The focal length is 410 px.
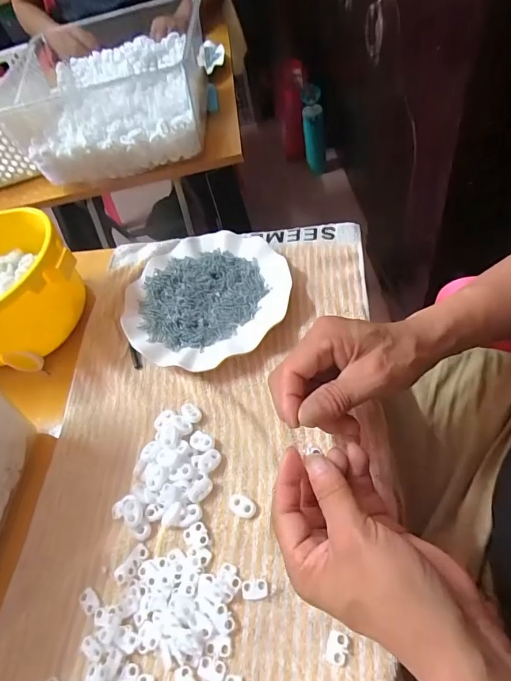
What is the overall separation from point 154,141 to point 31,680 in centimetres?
62.6

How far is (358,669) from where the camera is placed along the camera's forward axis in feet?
0.82

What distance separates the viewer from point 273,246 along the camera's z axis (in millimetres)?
496

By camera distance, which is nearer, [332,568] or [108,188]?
[332,568]

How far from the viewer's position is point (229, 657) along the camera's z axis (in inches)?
10.61

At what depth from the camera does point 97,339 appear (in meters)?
0.46

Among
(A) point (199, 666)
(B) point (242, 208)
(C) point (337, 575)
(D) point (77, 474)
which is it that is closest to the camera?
(C) point (337, 575)

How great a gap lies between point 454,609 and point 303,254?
0.37m

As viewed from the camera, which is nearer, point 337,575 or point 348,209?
point 337,575

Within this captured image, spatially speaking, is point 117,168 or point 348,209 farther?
point 348,209

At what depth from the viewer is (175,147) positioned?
24.39 inches

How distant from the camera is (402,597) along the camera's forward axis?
0.665 feet

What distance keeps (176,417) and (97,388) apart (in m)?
0.10

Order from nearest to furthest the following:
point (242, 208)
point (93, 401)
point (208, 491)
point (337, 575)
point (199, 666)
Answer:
point (337, 575)
point (199, 666)
point (208, 491)
point (93, 401)
point (242, 208)

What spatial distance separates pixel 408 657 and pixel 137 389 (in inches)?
12.19

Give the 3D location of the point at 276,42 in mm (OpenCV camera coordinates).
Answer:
(69, -992, 1386)

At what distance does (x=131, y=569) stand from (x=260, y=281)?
0.30 metres

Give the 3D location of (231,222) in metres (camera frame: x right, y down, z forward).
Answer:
(-0.070, -0.341, 1.188)

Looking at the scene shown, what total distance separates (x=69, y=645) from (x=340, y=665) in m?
0.19

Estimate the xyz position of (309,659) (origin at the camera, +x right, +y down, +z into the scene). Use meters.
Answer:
(0.035, 0.210, 0.261)

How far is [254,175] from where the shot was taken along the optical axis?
115.8 centimetres

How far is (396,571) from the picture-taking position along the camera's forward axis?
0.21 meters

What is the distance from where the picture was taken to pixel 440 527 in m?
0.36
